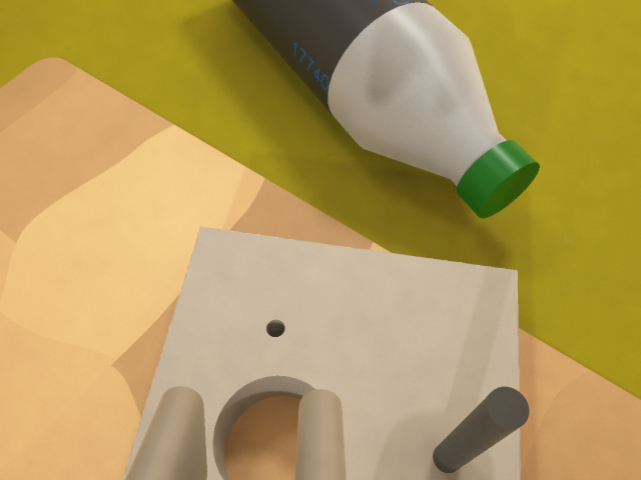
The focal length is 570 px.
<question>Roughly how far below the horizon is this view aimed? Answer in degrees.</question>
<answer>60</answer>
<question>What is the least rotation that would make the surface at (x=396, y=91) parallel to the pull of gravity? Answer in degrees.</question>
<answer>41</answer>
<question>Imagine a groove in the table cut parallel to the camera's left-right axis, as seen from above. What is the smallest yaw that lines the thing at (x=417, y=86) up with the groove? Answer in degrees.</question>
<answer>57</answer>
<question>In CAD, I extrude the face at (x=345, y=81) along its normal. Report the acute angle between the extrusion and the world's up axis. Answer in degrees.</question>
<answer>64</answer>
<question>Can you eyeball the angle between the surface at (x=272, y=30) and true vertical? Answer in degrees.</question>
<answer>3</answer>
